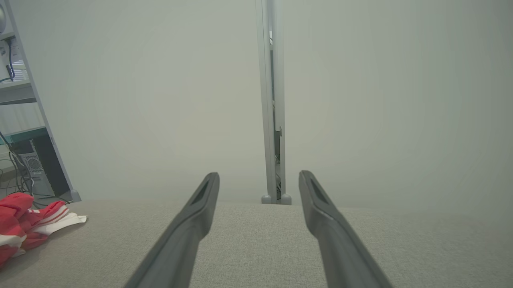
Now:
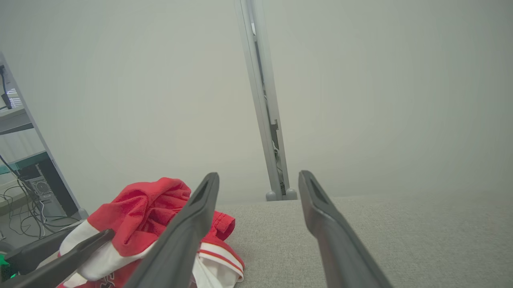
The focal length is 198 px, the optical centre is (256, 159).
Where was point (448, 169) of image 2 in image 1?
[436, 192]
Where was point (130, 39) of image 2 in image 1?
[148, 30]
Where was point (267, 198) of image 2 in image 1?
[263, 201]
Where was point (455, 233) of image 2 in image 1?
[437, 251]
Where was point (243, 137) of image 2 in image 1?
[247, 139]
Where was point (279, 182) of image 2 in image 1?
[275, 186]
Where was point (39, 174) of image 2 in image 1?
[32, 150]
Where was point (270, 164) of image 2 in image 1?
[270, 168]
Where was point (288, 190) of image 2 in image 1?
[284, 196]
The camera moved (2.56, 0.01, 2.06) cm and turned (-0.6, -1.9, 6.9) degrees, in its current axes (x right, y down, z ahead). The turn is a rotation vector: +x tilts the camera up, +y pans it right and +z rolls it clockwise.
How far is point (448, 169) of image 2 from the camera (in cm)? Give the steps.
In image 1: (436, 192)
Lens distortion: too large to triangulate
Depth ≈ 58.0 cm
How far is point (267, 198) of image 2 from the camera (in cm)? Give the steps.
In image 1: (263, 201)
Lens distortion: small
With the camera's turn undone = (263, 201) rotated by (0.6, 1.9, -6.9) degrees = (274, 197)
Shift in x = 274 - 267 = 7 px, too small to triangulate
Depth ≈ 72.5 cm
